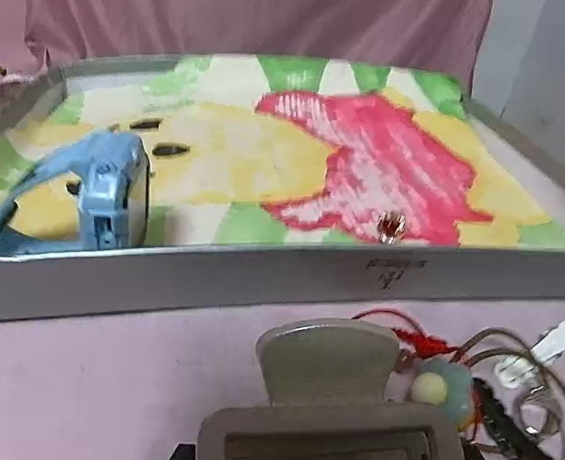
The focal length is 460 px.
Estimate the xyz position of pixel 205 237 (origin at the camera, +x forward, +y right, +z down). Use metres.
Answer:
(0.221, -0.037, 0.003)

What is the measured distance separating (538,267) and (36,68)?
1.454 m

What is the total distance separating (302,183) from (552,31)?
1.555 metres

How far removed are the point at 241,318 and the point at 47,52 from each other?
1402 mm

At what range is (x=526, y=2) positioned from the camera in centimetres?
135.0

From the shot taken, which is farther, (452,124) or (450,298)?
(452,124)

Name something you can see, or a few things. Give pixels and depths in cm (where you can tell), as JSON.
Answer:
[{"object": "small ring", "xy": [393, 224]}, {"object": "blue watch", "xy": [88, 196], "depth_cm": 15.1}, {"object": "shallow tray", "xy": [275, 279], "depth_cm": 18.2}, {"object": "black clip", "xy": [494, 411], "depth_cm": 15.0}]

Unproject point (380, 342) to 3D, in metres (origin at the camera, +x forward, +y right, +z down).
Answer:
(0.107, 0.024, 0.027)

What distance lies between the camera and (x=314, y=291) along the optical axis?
19.0 centimetres

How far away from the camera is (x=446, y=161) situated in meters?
0.335

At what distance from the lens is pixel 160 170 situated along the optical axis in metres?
0.274

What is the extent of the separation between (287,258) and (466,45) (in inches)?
61.55

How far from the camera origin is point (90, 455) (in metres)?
0.129

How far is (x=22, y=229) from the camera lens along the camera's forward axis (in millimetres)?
210

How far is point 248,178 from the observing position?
0.276 metres

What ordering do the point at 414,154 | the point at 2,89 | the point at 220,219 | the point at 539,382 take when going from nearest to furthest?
1. the point at 539,382
2. the point at 220,219
3. the point at 414,154
4. the point at 2,89

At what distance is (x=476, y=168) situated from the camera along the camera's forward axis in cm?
33.4
